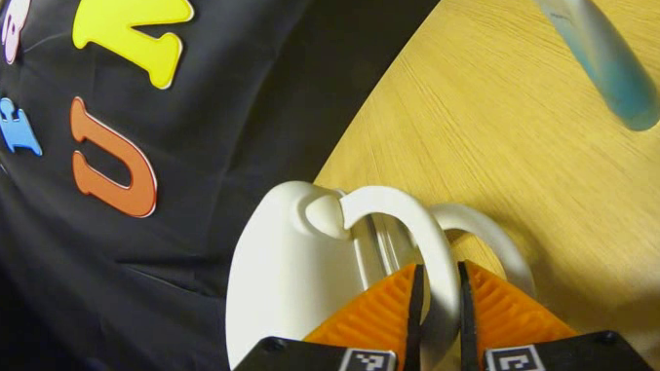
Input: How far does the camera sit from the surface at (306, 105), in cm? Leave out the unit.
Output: 51.1
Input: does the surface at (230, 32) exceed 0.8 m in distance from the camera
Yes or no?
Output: no
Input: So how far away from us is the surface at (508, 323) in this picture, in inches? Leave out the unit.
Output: 3.0
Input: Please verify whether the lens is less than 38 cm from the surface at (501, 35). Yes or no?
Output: yes
